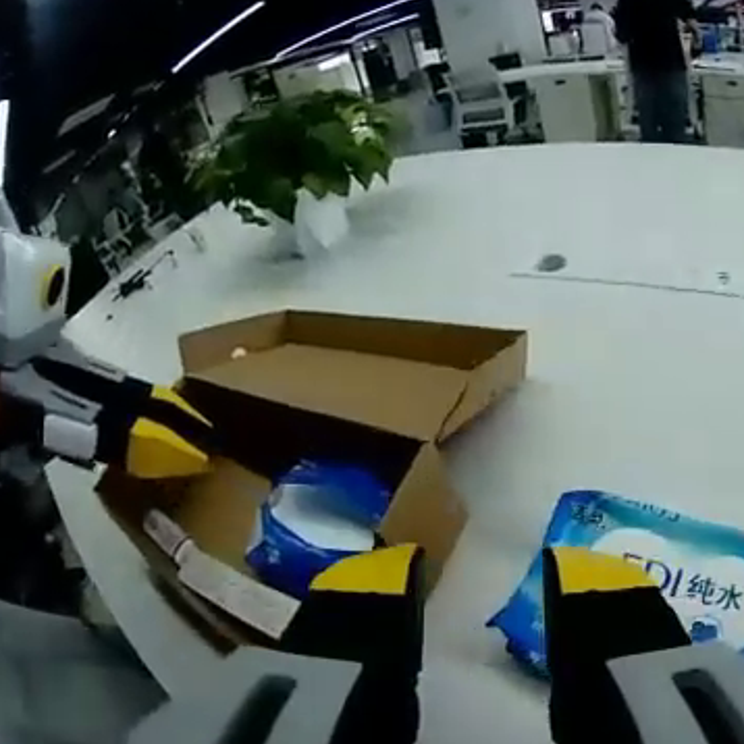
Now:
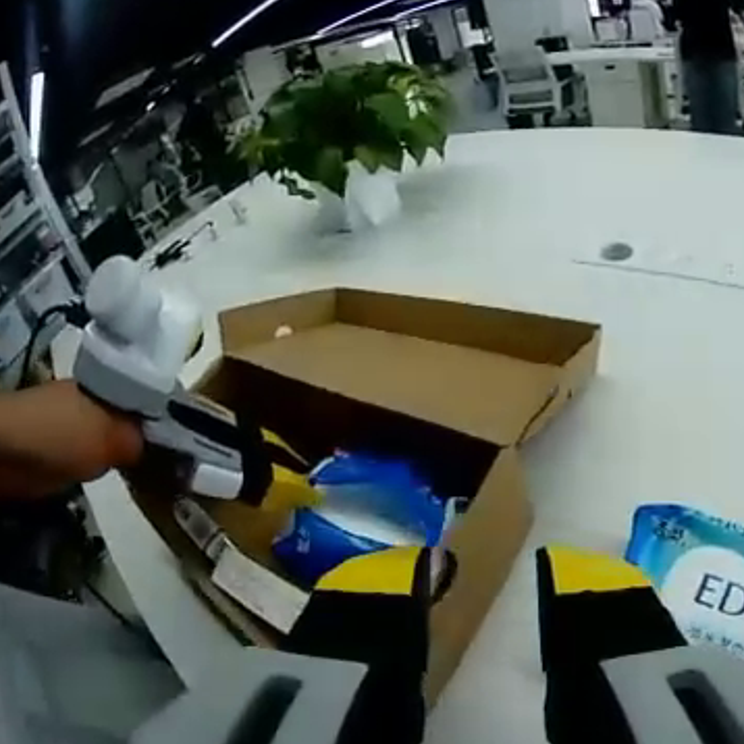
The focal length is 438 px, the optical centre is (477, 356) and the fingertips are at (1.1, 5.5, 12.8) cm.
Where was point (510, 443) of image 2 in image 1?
[430, 439]
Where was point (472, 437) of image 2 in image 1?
[401, 436]
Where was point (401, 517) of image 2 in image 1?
[357, 516]
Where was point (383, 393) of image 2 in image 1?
[326, 403]
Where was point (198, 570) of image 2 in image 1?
[168, 574]
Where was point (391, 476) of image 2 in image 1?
[346, 480]
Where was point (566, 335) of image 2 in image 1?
[494, 342]
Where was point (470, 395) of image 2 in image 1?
[401, 400]
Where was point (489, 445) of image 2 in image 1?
[413, 442]
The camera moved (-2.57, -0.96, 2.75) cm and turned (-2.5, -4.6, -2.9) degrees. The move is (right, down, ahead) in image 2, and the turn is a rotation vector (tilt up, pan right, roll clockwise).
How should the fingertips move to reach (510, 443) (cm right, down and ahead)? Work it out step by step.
Match in image 1: (430, 439)
Lens distortion: small
With the camera's turn undone = (430, 439) rotated by (2.5, 4.6, 2.9) degrees = (462, 417)
Disparity in x = 462 − 510 = -48 px
Pixels from centre = 462 − 477 = -15 px
Depth = (focal length × move right − pixels from centre × move ahead) / disparity = (438 × (-2.57) − (-15) × 2.75) / (-48) = (-1125.66 − (-41.25)) / (-48) = -1084.41 / (-48) = 22.6 cm
Right of the camera = (x − centre x) × depth / focal length = (510 − 477) × 22.6 / 438 = 1.7 cm
Down from the camera = (y − centre y) × depth / focal length = (443 − 356) × 22.6 / 438 = 4.5 cm
From the fingertips = (right, down, depth) − fingertips = (1.7, 4.5, 22.6) − (1.1, 5.5, 12.8) = (0.6, -1.0, 9.8) cm
Between the fingers? no
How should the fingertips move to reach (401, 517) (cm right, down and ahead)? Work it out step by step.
Match in image 1: (357, 516)
Lens distortion: too large to triangulate
Estimated depth ≈ 24.9 cm
Right of the camera ≈ -4.5 cm
Down from the camera ≈ 9.7 cm
From the fingertips = (right, down, depth) − fingertips = (-4.5, 9.7, 24.9) − (1.1, 5.5, 12.8) = (-5.6, 4.2, 12.1) cm
Between the fingers? no
